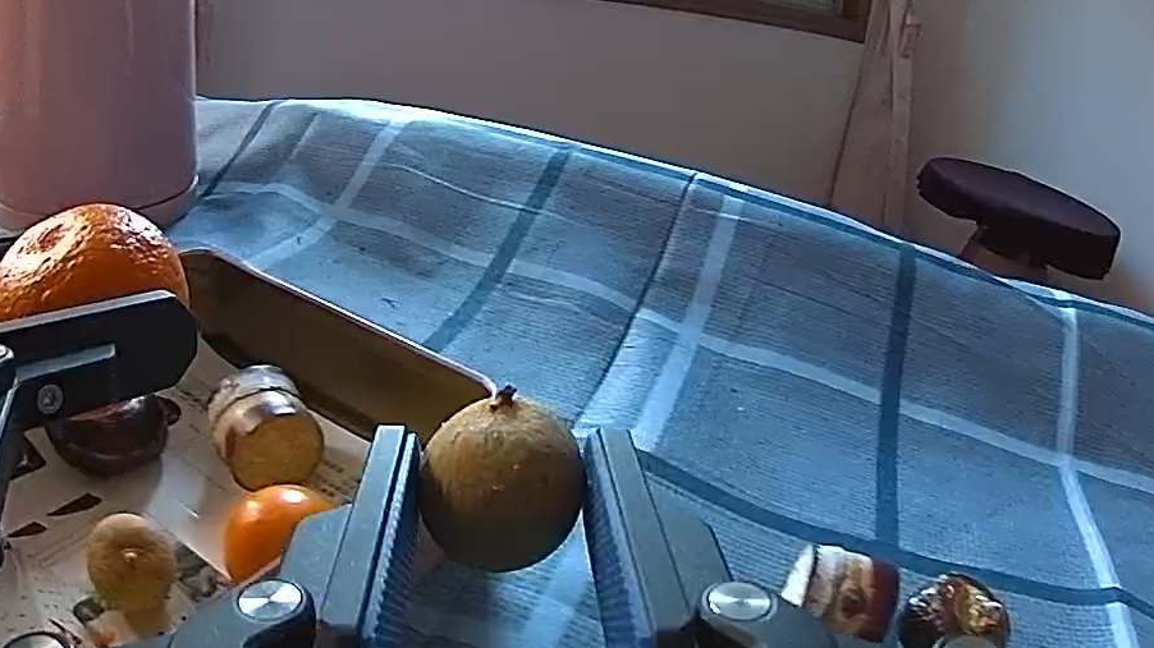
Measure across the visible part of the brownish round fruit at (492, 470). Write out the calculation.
Physical span ≈ 2.5 cm
Opposite edges: (460, 411), (540, 558)
Span in the image = √((540 − 460)² + (558 − 411)²) = 167 px
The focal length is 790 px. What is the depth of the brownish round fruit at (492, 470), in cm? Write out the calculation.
Depth = focal length × physical span / span in the image = 790 × 2.5 / 167 = 11.8 cm
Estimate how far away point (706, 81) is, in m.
1.82
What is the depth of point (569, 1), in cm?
149.4
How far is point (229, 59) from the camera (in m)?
1.15
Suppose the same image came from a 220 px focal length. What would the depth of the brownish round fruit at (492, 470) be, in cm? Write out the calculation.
Depth = focal length × physical span / span in the image = 220 × 2.5 / 167 = 3.3 cm
